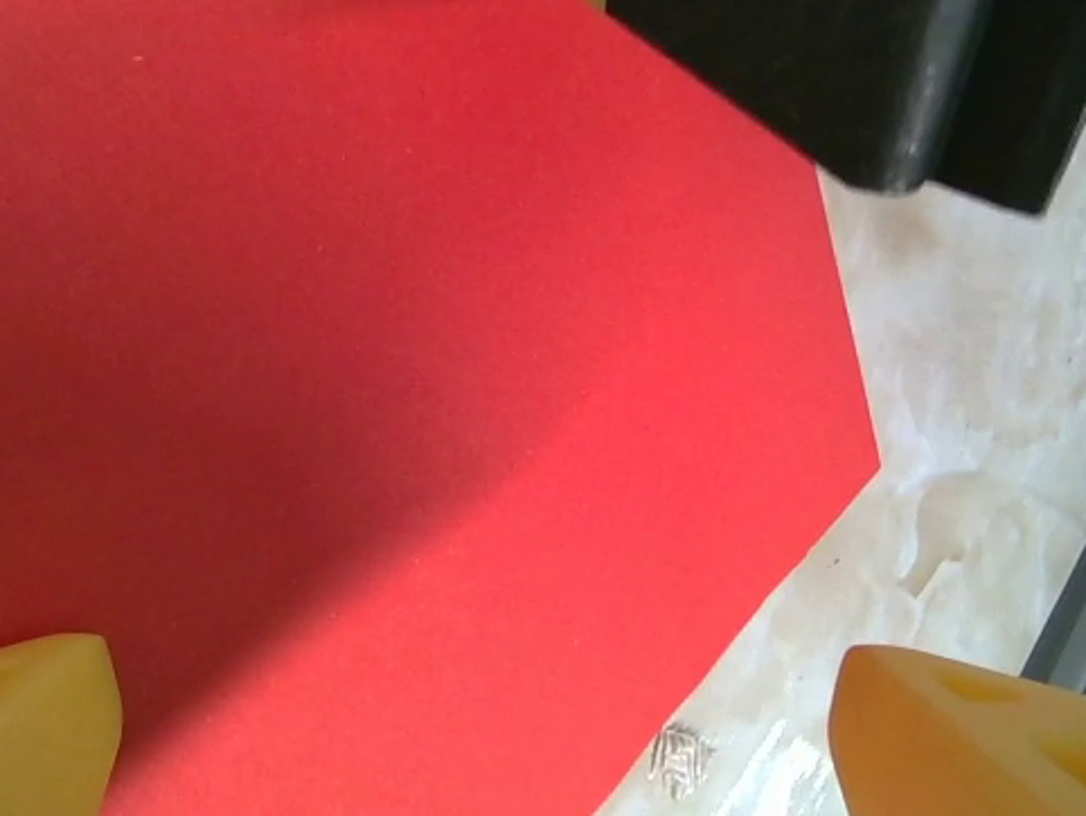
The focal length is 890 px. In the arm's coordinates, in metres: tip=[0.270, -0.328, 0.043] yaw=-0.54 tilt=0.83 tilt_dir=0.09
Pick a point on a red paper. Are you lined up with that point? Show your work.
Red paper: pixel (273, 305)
Going straight down, the gripper lands at: (362, 635)
Error right in the image ≈ -0.014 m
Error up in the image ≈ 0.041 m
Image right, in the arm's axes = (cos(yaw), sin(yaw)) = (cos(-0.54), sin(-0.54)) = (0.858, -0.514)
Image up, in the arm's axes = (-sin(yaw), cos(yaw)) = (0.514, 0.858)
Move = error right × image right + error up × image up = -0.014 × (0.858, -0.514) + 0.041 × (0.514, 0.858) = (0.009, 0.042) m
Target = tip + move = (0.270, -0.328) + (0.009, 0.042) = (0.279, -0.286) m
Length of the move = √(0.009² + 0.042²) = 0.043 m
Lined up (within 0.02 m)? 0.043 ≥ 0.02, so no
